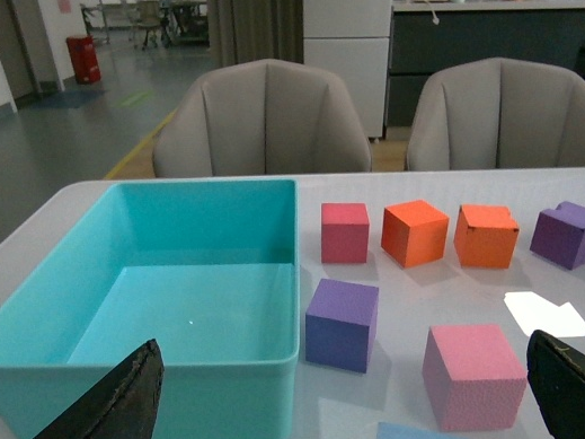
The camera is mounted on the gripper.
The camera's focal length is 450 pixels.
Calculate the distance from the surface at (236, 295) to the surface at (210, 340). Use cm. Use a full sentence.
The direct distance between the surface at (236, 295) and the surface at (210, 340) works out to 7.6 centimetres.

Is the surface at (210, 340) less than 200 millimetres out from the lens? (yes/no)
no

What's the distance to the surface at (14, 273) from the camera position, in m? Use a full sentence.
The distance between the lens and the surface at (14, 273) is 0.580 metres.

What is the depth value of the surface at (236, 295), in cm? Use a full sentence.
The range from the camera to the surface at (236, 295) is 51.8 centimetres.

